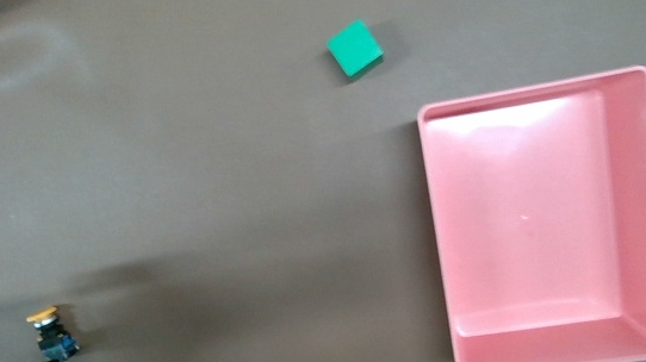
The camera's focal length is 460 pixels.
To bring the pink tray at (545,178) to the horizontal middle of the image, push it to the left.
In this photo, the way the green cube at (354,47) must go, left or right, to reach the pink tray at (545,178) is right.
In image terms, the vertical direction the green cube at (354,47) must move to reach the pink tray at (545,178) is down.
